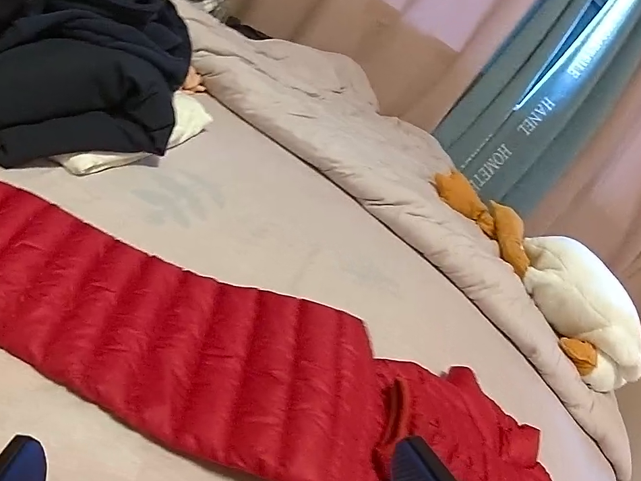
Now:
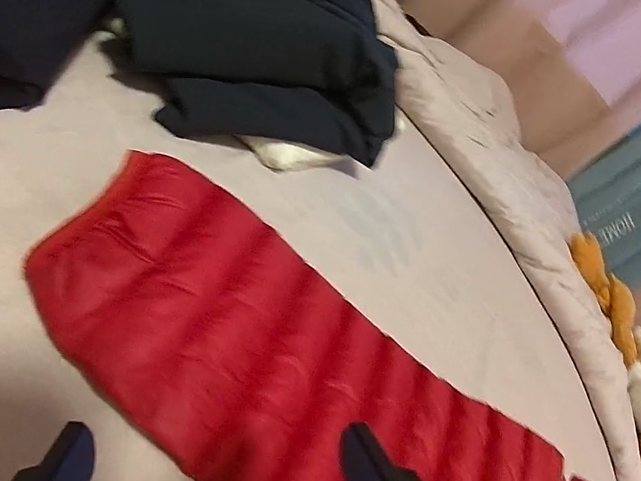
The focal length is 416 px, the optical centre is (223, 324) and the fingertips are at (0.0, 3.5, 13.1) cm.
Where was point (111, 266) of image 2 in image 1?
out of view
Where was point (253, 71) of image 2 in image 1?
[48, 110]
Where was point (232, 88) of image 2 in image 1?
[39, 126]
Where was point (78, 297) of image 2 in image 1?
out of view
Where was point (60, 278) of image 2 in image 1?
out of view
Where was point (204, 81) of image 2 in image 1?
[19, 127]
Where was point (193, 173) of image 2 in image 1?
[1, 183]
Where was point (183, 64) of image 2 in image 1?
out of view
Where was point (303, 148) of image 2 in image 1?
[99, 154]
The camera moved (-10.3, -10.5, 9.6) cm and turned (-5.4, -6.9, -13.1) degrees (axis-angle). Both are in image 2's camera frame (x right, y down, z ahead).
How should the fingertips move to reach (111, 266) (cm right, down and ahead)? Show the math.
Same point in image 1: out of view, so can't triangulate
Depth by eye ~ 17.5 cm
Right of the camera ~ -4.9 cm
Down from the camera ~ -2.5 cm
Offset = (right, down, depth) - fingertips = (-4.9, -2.5, 17.5) - (0.0, 3.5, 13.1) = (-4.9, -6.0, 4.4) cm
Would closing now pinch that exact spot? no
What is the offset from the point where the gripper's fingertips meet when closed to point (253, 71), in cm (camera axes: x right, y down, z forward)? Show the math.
Same point in image 1: (48, 110)
Lens distortion: too large to triangulate
Depth by eye ~ 26.4 cm
Right of the camera ~ 2.2 cm
Down from the camera ~ -18.5 cm
Offset = (right, down, depth) - fingertips = (2.2, -18.5, 26.4) - (0.0, 3.5, 13.1) = (2.2, -22.0, 13.3) cm
Would closing now pinch that exact spot? no
